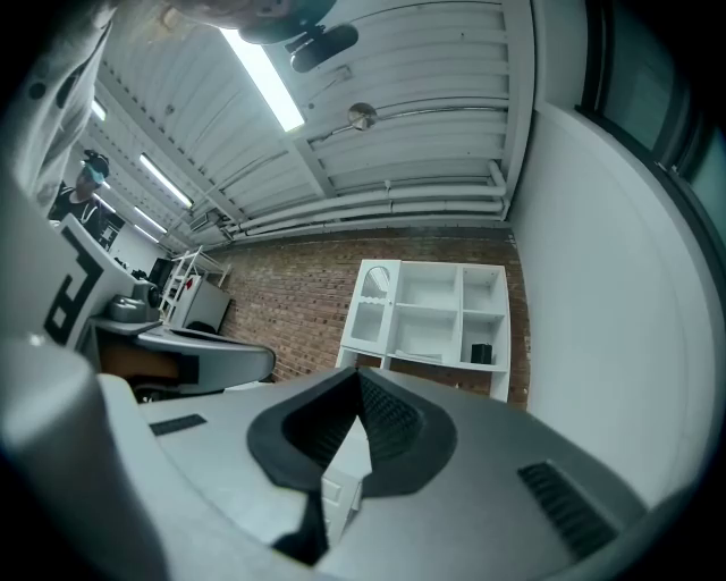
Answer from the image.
Question: Can you tell how far the spot at x=413, y=355 is from the camera?
Answer: 0.89 m

Question: Which is nearer in depth, the surface at x=332, y=218 or the shelf at x=432, y=300?
Answer: the shelf at x=432, y=300

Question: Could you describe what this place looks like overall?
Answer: It's an indoor workspace with a brick wall, a white ribbed ceiling with pipes and long strip lights, and a plain white wall on the right. A white shelving unit stands against the bricks, and there is equipment and a person off to the left. Grey and black gripper parts fill the foreground, with a small white object at the middle.

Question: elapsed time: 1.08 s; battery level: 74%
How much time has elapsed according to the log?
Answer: 1.08 s

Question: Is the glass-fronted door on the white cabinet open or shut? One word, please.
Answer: Shut

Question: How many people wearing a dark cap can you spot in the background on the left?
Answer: There is one person wearing a dark cap there.

